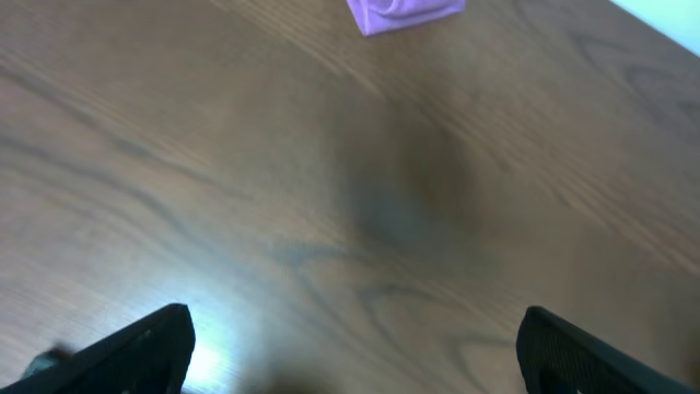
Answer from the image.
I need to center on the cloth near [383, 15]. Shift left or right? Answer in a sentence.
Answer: In the photo, the cloth near [383, 15] is found to the right of the gripper.
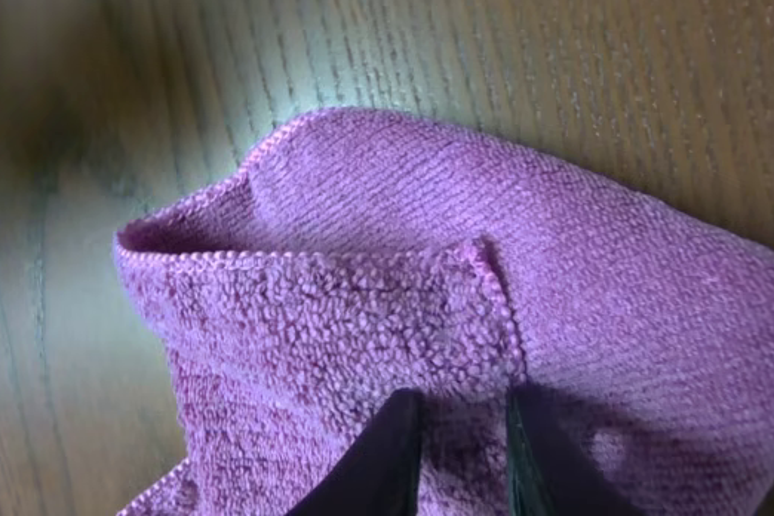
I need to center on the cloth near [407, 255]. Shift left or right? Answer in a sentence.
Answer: In the photo, the cloth near [407, 255] is found to the left of the gripper.
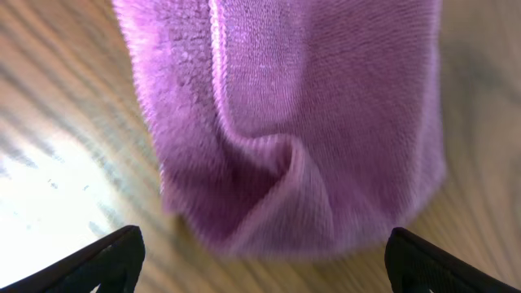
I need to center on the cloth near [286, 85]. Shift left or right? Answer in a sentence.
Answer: In the photo, the cloth near [286, 85] is found to the right of the gripper.
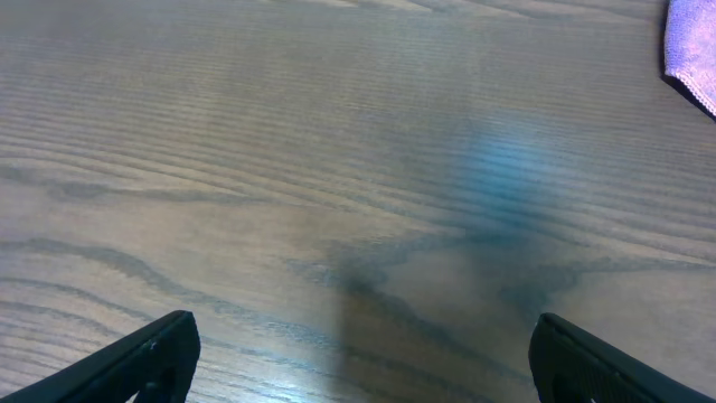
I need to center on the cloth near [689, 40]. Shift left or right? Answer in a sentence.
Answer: In the photo, the cloth near [689, 40] is found to the right of the gripper.
